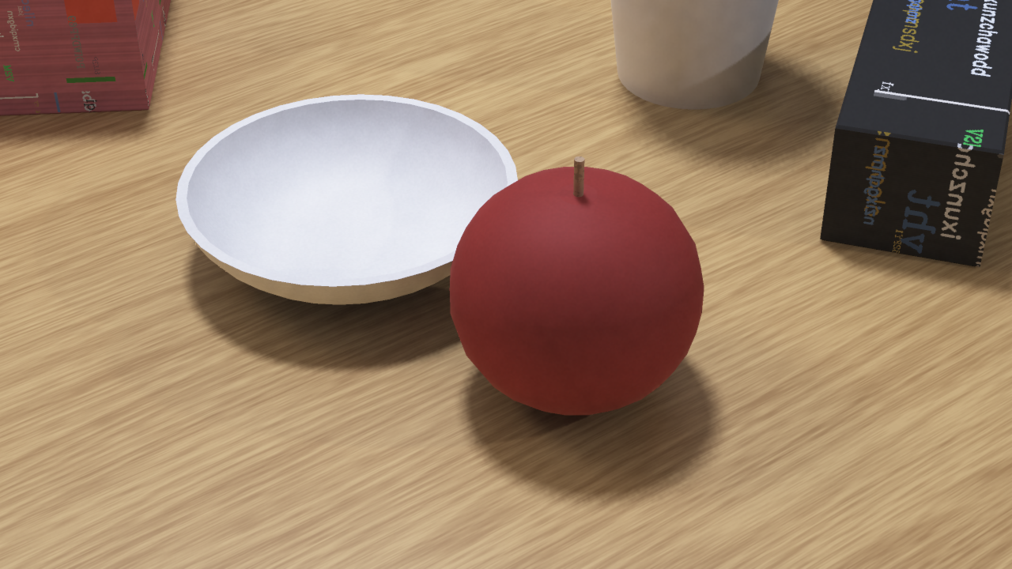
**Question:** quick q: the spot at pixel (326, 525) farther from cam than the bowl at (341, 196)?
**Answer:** no

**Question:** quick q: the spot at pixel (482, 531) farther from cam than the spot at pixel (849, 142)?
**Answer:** no

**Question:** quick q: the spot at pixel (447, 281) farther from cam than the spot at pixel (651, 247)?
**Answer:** yes

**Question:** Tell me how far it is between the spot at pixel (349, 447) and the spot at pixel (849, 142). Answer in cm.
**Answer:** 16.5 centimetres

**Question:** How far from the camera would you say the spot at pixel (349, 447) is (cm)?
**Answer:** 41.7 centimetres

